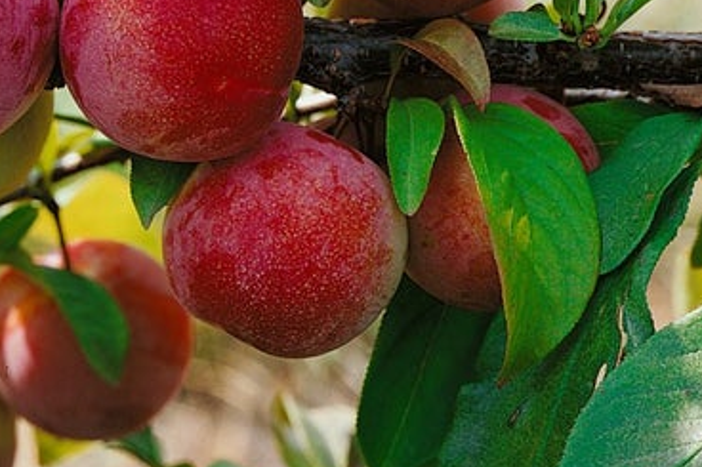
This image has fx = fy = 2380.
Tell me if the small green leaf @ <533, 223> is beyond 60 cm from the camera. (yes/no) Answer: no
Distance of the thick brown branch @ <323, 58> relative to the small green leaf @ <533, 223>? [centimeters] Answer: 5.7 cm
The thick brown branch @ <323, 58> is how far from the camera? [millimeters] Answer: 461 mm
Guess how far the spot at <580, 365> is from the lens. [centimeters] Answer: 43.9 cm
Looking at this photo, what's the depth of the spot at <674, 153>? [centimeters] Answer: 44.6 cm
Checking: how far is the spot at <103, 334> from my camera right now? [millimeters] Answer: 532 mm
